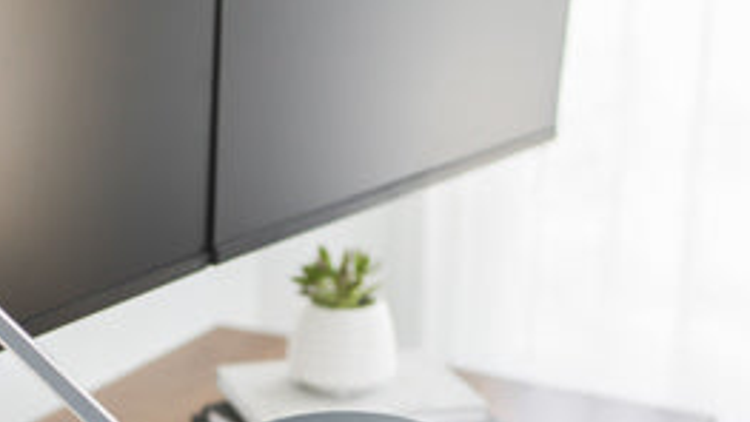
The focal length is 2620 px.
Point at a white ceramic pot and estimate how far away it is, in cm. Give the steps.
Position in the image: (343, 349)
Edge pixels: (292, 357), (392, 340)
Size in the image = √((392 − 292)² + (357 − 340)²) = 101 px
Actual size ≈ 9.2 cm
Distance = focal length × actual size ÷ size in the image = 2620 × 9.2 ÷ 101 = 238.7 cm
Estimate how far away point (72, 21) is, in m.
1.968
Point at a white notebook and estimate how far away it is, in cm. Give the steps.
Position in the image: (392, 397)
Edge pixels: (221, 389), (486, 403)
Size in the image = √((486 − 221)² + (403 − 389)²) = 265 px
Actual size ≈ 24.4 cm
Distance = focal length × actual size ÷ size in the image = 2620 × 24.4 ÷ 265 = 241.2 cm
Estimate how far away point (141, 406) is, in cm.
250.7
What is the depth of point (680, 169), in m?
2.820
